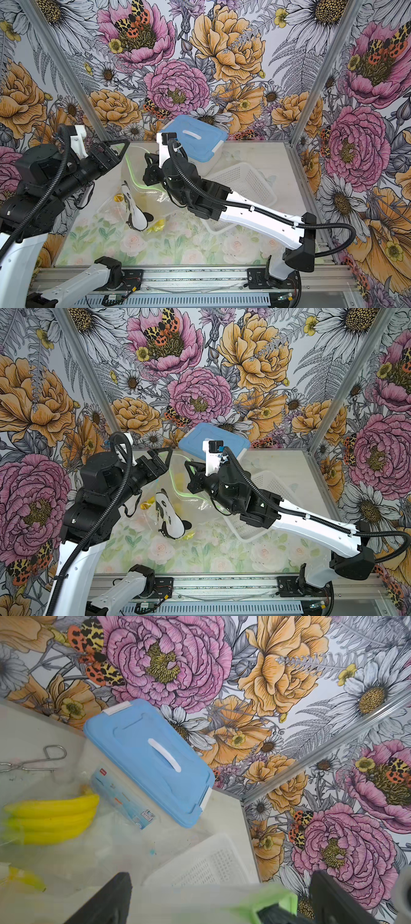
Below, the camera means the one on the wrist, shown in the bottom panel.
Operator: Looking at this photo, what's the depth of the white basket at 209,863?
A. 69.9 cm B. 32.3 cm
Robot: A. 69.9 cm
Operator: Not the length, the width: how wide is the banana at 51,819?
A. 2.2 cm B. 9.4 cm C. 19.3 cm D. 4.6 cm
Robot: B. 9.4 cm
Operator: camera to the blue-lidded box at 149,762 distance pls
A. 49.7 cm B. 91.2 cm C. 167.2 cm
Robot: A. 49.7 cm
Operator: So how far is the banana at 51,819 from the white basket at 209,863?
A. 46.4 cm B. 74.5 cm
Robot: A. 46.4 cm
